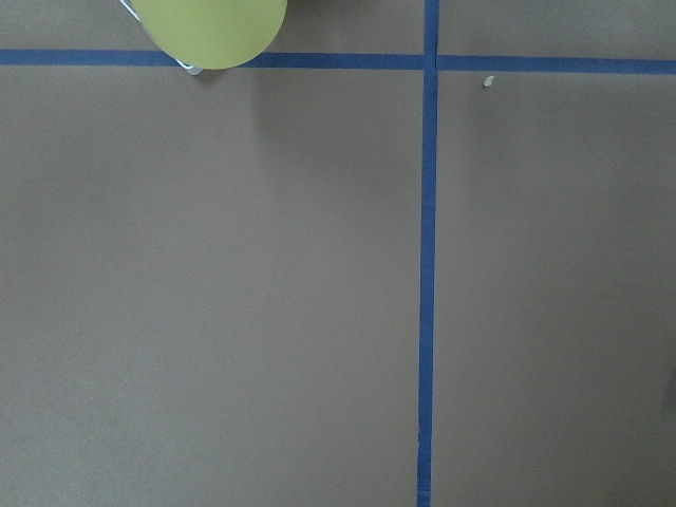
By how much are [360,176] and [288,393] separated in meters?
0.158

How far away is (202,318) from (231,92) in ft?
0.499

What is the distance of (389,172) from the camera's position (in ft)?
1.088

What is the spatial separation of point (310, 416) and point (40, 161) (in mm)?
248

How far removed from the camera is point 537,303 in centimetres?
34.5

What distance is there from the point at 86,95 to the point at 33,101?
0.034 m

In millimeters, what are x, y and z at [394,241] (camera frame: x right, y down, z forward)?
(38, -10, 336)

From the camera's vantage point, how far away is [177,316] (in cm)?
33.4

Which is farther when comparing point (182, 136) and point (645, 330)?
point (645, 330)

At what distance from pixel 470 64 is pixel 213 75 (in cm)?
17.0

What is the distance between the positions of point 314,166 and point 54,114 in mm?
172

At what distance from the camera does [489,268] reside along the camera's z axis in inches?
13.42

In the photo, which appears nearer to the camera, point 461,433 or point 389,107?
point 389,107

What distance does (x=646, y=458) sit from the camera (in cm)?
35.9

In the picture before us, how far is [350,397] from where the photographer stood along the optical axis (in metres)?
0.345

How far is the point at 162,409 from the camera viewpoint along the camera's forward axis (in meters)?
0.339

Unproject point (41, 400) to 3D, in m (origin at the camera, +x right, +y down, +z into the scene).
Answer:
(-0.203, 0.099, 0.335)

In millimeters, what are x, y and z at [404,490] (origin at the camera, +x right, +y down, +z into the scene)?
(47, 168, 353)

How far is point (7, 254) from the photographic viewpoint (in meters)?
0.325

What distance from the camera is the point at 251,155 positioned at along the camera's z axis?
327 mm
